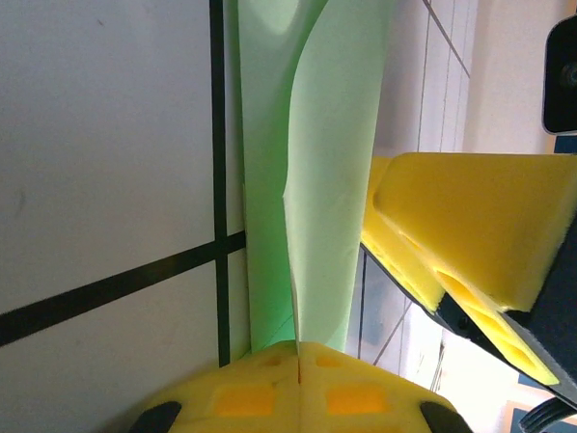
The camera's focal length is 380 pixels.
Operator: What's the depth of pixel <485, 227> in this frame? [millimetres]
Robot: 77 millimetres
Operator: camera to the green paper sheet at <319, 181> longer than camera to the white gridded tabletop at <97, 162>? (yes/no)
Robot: Yes
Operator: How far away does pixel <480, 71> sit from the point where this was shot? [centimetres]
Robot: 52 centimetres
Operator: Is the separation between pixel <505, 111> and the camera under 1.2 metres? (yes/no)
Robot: Yes
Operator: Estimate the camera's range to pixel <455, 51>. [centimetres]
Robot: 35 centimetres
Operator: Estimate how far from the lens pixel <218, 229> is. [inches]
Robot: 3 inches
